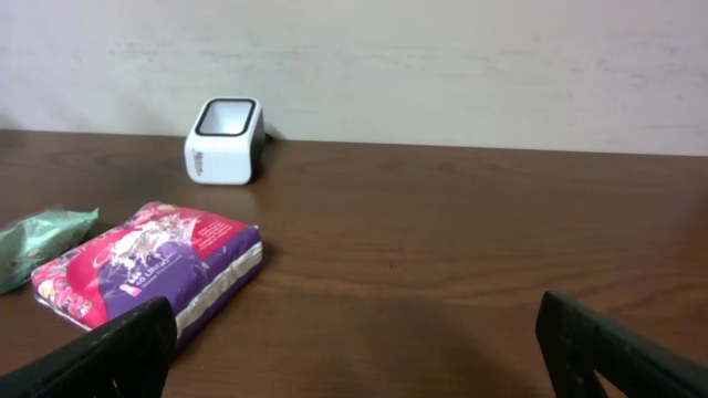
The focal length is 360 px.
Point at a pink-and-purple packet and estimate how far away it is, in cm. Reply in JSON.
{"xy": [180, 254], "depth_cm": 27.4}
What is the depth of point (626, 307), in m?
0.307
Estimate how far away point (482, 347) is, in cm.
27.3
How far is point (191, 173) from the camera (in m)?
0.471
